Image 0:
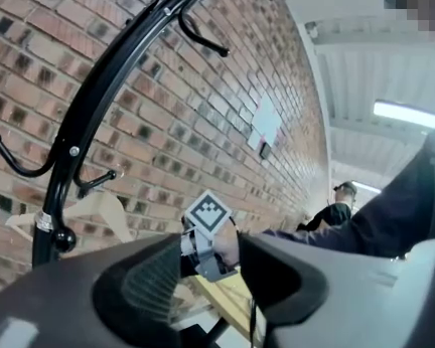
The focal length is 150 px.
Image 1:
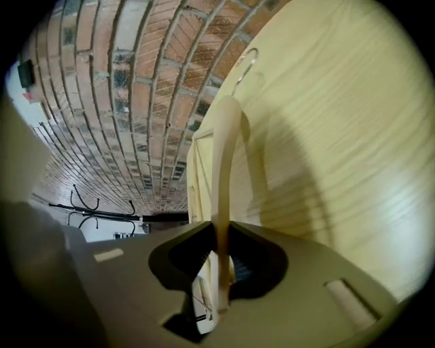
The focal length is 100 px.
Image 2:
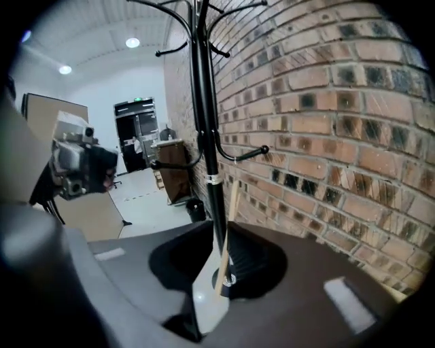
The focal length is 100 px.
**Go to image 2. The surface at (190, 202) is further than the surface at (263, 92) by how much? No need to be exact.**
42 inches

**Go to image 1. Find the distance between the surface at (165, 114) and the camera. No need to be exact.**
10 inches

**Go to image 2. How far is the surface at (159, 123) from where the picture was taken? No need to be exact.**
145 inches

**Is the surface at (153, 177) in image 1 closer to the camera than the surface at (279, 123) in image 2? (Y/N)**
N

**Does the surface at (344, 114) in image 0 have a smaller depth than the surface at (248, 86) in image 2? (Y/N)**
N

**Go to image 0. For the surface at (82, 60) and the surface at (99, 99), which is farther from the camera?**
the surface at (82, 60)

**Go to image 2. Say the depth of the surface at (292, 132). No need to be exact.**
10 inches

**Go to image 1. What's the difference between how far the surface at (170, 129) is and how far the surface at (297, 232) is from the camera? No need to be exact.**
10 inches

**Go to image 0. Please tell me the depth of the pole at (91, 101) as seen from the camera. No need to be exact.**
5 inches

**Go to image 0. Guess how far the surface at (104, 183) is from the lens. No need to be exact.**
15 inches

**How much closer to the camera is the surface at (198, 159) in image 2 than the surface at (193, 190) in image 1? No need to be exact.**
2 inches

